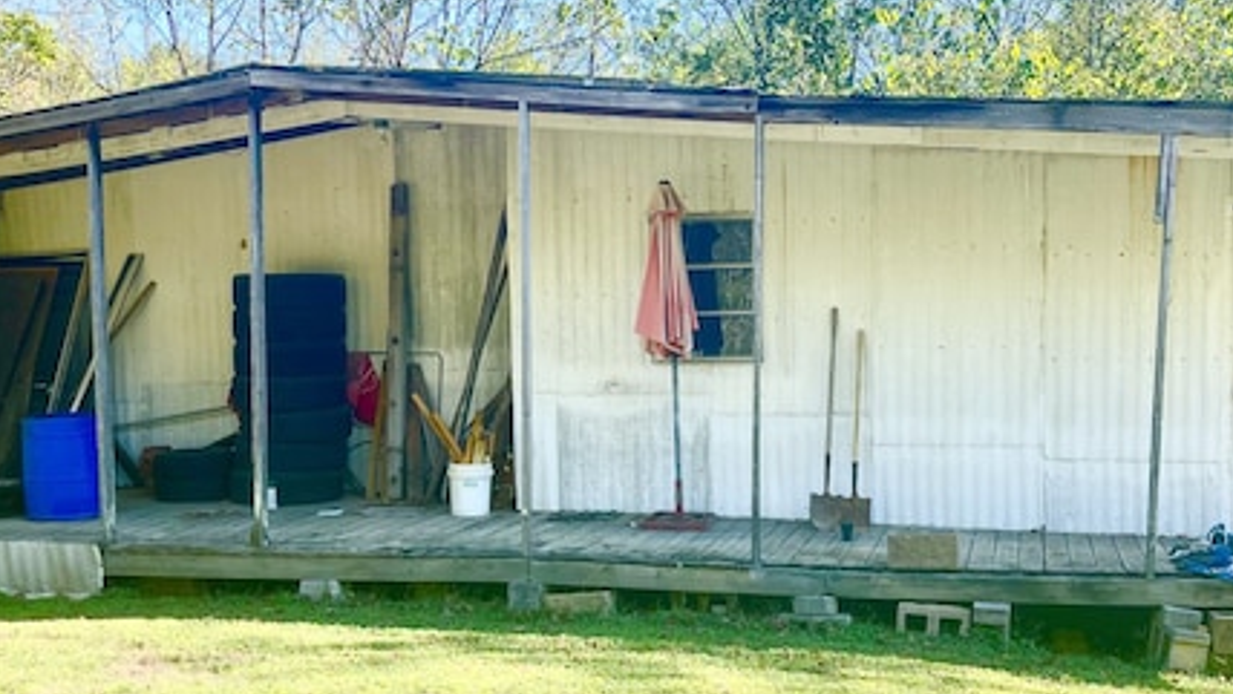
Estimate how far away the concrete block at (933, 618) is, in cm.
587.9
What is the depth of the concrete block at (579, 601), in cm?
605.5
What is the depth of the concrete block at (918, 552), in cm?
582.0
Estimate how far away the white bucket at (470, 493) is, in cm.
732.8
